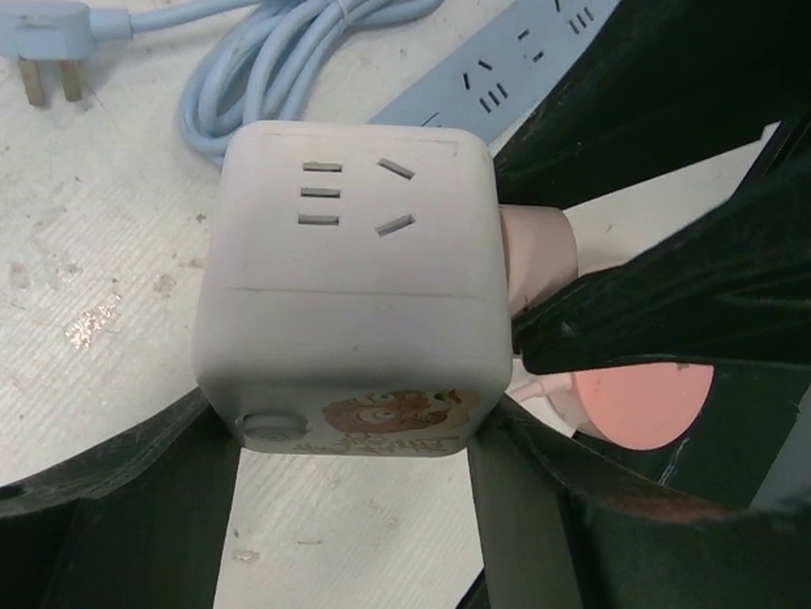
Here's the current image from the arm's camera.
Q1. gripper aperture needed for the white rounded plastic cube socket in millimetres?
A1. 52 millimeters

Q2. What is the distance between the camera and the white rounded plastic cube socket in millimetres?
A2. 93 millimeters

